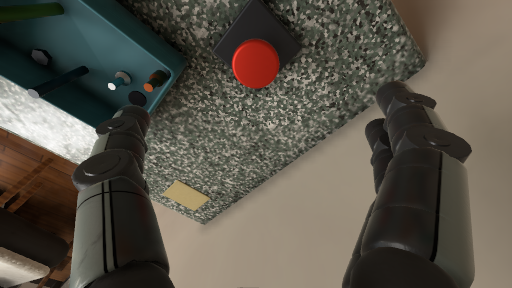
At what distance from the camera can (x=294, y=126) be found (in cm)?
37.7

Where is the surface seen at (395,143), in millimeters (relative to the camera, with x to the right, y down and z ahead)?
(53, 0, 80)

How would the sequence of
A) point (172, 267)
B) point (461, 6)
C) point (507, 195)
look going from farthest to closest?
point (172, 267), point (461, 6), point (507, 195)

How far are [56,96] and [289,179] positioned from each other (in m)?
0.388

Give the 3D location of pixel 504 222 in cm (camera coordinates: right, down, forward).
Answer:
(19.6, 6.2, 16.6)

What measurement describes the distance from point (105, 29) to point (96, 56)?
4.5 cm

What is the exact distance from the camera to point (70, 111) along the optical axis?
303 millimetres

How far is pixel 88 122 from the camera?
312 mm

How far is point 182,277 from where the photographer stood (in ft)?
1.637

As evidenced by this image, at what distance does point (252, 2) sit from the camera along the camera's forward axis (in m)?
0.255

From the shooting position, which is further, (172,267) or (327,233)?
(172,267)

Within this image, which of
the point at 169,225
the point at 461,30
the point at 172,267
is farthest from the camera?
the point at 169,225

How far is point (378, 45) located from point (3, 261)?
2184 mm

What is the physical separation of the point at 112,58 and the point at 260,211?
1.163ft

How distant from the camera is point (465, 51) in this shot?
0.276 meters

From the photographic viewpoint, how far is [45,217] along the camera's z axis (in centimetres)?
192.8

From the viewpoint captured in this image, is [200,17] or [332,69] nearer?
[200,17]

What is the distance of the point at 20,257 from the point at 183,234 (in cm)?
156.0

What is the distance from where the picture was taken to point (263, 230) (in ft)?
1.234

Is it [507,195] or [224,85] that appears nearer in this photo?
[507,195]

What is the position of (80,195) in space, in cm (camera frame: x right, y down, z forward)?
(-5.8, 1.7, 7.0)

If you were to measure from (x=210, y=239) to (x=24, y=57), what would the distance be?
461 mm

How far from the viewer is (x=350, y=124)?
36.2cm
